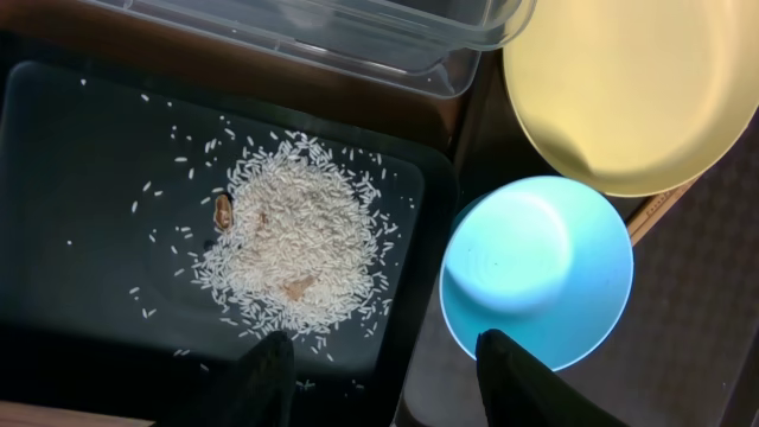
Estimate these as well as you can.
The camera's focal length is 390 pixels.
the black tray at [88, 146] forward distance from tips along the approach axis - 14.7 centimeters
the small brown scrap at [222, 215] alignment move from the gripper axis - left 9.9 centimeters, down 3.3 centimeters
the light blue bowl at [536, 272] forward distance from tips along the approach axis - 15.4 centimeters
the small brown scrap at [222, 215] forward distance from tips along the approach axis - 14.3 centimeters
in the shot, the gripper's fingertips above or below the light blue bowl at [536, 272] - below
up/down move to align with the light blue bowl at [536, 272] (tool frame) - down 8.3 centimeters
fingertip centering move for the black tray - left 17.2 centimeters, up 1.0 centimeters
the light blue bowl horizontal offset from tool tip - right 10.9 centimeters
